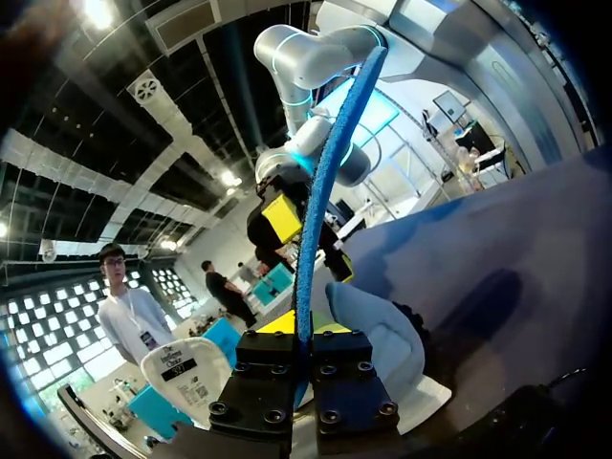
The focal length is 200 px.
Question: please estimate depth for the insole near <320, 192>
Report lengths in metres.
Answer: ~0.07m

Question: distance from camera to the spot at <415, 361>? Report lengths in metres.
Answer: ~0.10m

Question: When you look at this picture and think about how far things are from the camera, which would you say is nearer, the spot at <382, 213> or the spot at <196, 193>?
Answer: the spot at <382, 213>

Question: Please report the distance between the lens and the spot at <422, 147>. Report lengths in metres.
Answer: ~2.69m

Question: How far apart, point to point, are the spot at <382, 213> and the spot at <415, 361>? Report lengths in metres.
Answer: ~3.84m

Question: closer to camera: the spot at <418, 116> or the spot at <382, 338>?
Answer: the spot at <382, 338>

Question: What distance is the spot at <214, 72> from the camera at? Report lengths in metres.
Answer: ~3.06m

